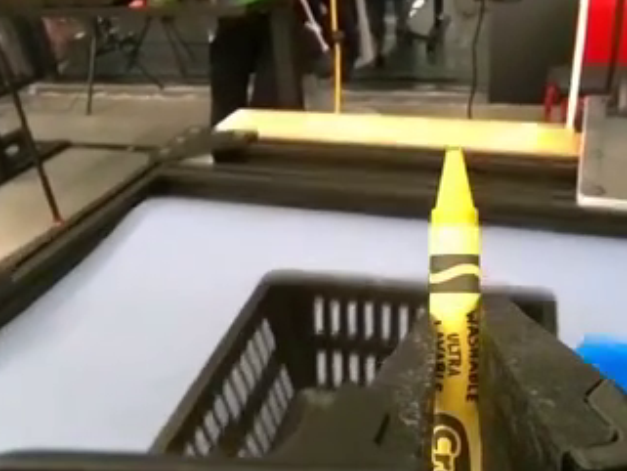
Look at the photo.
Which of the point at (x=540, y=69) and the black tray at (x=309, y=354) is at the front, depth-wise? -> black tray at (x=309, y=354)
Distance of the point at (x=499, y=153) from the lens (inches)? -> 16.8
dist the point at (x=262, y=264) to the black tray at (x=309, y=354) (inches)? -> 4.1
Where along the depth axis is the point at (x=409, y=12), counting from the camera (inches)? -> 129.8
